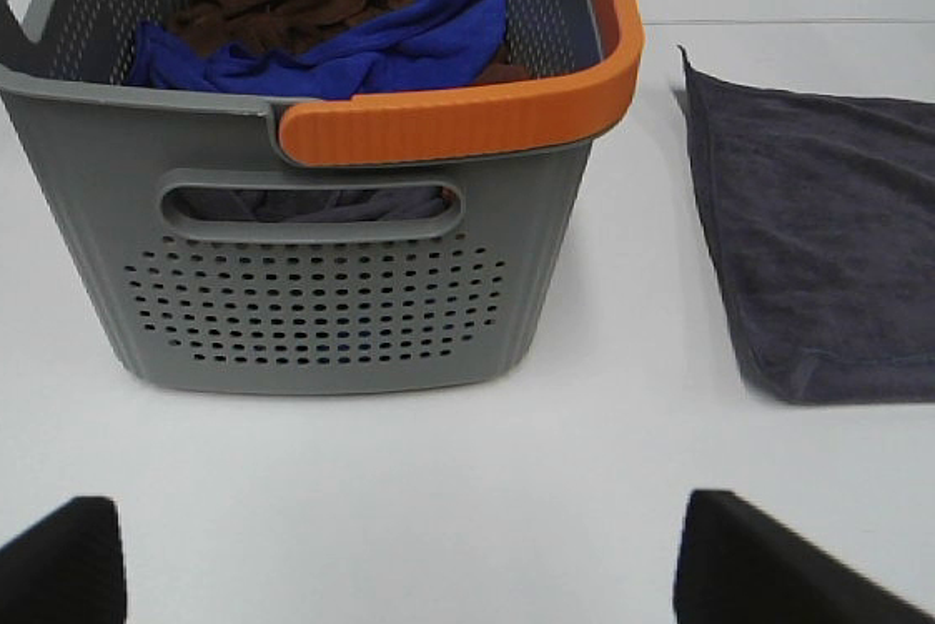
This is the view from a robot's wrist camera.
What distance lies between the perforated grey basket at pixel 318,290 and the tips of the gripper in metres? -> 0.256
